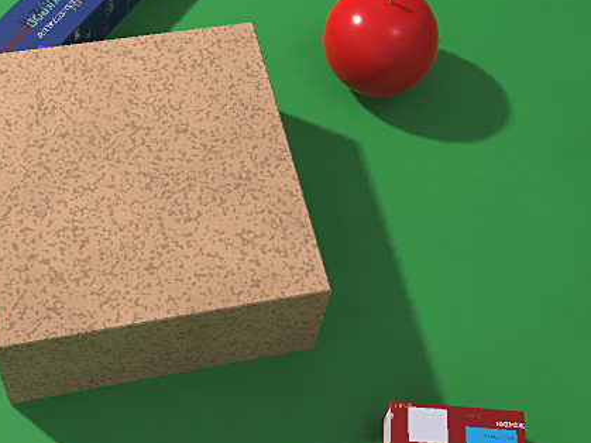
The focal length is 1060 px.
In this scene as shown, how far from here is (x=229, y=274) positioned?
54.5cm

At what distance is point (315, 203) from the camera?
0.661 m

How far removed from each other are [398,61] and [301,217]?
146mm

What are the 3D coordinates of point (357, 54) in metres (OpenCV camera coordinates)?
(0.038, -0.103, 0.659)

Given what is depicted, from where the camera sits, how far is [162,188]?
0.567 meters

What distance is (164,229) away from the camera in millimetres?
554

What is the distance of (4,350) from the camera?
1.688 ft

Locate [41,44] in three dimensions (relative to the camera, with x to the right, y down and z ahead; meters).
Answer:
(-0.158, -0.110, 0.656)

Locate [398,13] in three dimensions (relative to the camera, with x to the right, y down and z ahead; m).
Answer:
(0.063, -0.128, 0.657)

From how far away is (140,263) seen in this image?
0.543 m

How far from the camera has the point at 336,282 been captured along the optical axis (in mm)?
634

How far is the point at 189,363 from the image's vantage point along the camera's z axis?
58.5 cm

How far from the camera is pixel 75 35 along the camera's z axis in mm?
669
